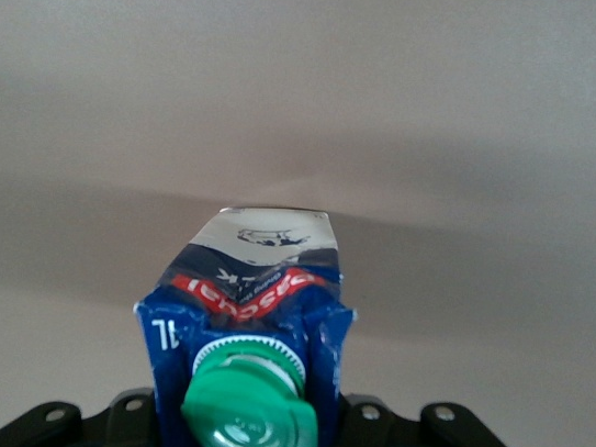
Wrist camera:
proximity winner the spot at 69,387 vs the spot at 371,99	spot at 371,99
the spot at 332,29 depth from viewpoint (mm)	254
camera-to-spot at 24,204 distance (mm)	285
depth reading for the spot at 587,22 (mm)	257
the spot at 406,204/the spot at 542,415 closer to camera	spot at 406,204
